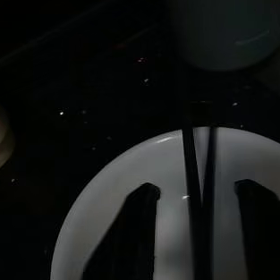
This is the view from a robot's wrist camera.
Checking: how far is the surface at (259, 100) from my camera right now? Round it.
The camera is 12 in from the surface at (259, 100).
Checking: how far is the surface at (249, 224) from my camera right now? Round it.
The camera is 3 in from the surface at (249, 224).
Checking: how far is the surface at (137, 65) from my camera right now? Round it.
The camera is 15 in from the surface at (137, 65).
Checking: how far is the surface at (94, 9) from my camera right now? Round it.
The camera is 15 in from the surface at (94, 9).
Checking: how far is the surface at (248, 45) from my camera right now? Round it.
The camera is 12 in from the surface at (248, 45).
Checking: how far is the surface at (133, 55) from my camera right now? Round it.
The camera is 15 in from the surface at (133, 55).
